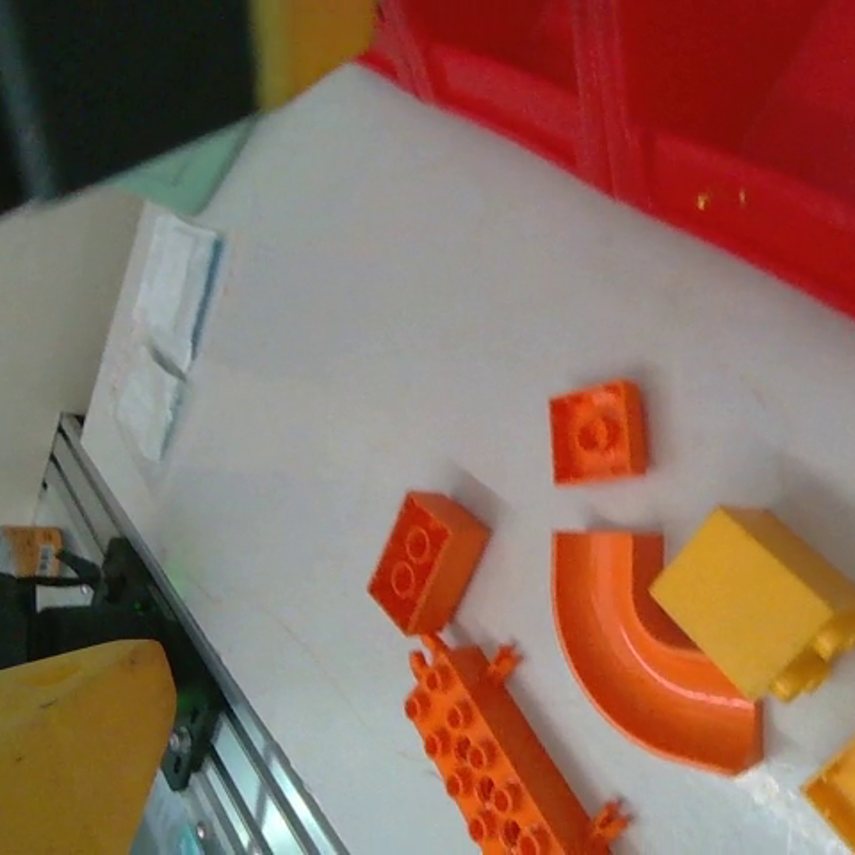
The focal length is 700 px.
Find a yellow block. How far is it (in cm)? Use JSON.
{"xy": [750, 592], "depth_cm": 17.3}
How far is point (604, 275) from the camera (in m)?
0.26
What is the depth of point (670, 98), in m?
0.19
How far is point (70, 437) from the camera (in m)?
0.65
